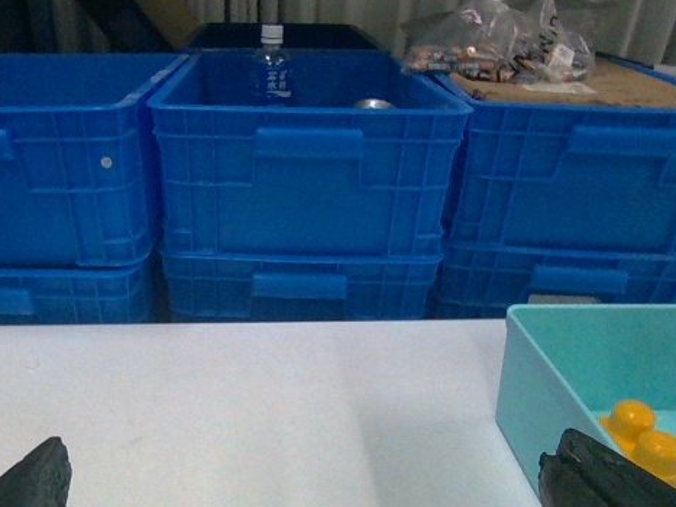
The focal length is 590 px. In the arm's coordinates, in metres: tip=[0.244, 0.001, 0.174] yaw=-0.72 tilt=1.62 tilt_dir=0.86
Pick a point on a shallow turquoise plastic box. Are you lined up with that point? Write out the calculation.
Shallow turquoise plastic box: at (575, 359)
Spot straight below the gripper: below the image
Offset right in the image ≈ 0.240 m
Offset up in the image ≈ 0.313 m
Image right, in the arm's axes = (cos(yaw), sin(yaw)) = (cos(-0.72), sin(-0.72)) = (0.752, -0.659)
Image up, in the arm's axes = (-sin(yaw), cos(yaw)) = (0.659, 0.752)
Move = offset right · image right + offset up · image up = 0.240 · (0.752, -0.659) + 0.313 · (0.659, 0.752) = (0.387, 0.077) m
Goal = tip + move = (0.244, 0.001) + (0.387, 0.077) = (0.631, 0.078) m
Length of the move = √(0.387² + 0.077²) = 0.395 m
Lined up (within 0.02 m)? 0.395 ≥ 0.02, so no
